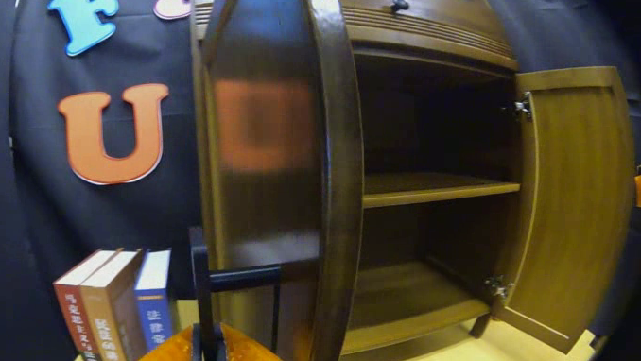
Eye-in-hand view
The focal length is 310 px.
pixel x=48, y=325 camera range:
19.4 inches.
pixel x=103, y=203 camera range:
24.7 inches.
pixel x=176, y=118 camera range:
27.1 inches.
